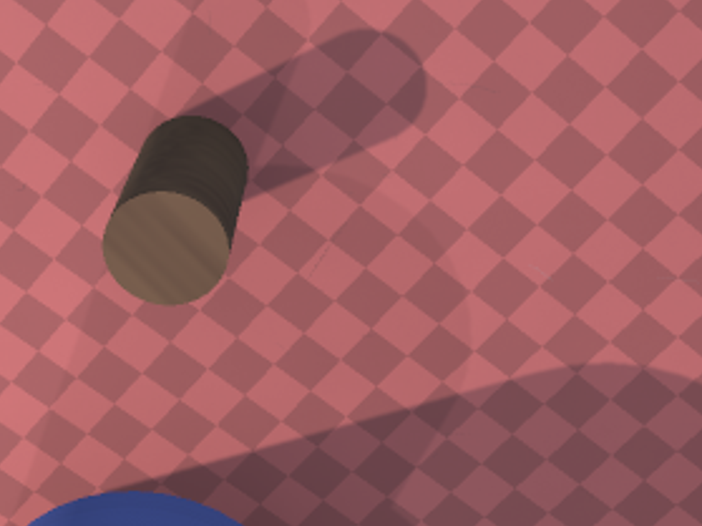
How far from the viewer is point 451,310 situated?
314mm

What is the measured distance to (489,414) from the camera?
0.327 m

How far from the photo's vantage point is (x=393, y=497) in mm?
339

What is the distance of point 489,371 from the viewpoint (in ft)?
1.055

